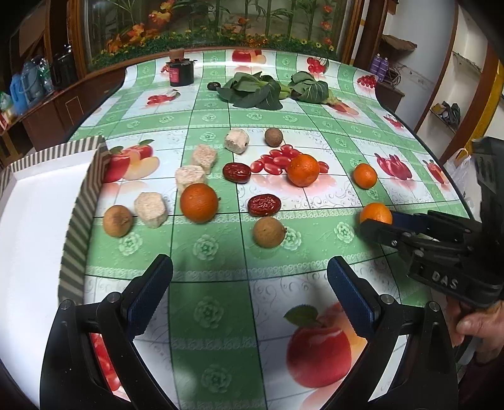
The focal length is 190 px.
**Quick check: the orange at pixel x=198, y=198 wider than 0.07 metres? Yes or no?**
no

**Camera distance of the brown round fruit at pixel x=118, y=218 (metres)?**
0.131 metres

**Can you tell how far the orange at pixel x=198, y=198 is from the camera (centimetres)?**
14.3 centimetres

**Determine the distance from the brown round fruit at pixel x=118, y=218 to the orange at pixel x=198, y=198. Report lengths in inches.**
2.8 inches

